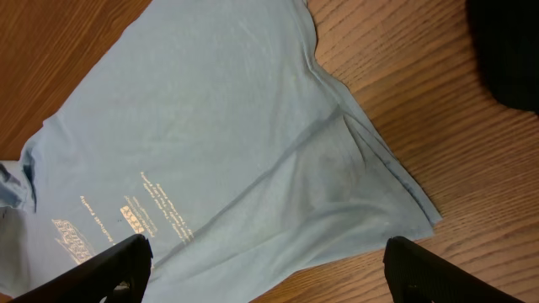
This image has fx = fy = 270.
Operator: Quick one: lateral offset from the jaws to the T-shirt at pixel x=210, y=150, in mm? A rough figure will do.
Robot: left 62 mm
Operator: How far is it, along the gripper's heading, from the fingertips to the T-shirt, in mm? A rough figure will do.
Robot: 197 mm
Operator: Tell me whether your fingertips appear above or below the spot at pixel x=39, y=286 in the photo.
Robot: above
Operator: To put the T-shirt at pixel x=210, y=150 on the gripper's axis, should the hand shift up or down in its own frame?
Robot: down
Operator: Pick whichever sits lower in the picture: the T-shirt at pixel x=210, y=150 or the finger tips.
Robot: the finger tips
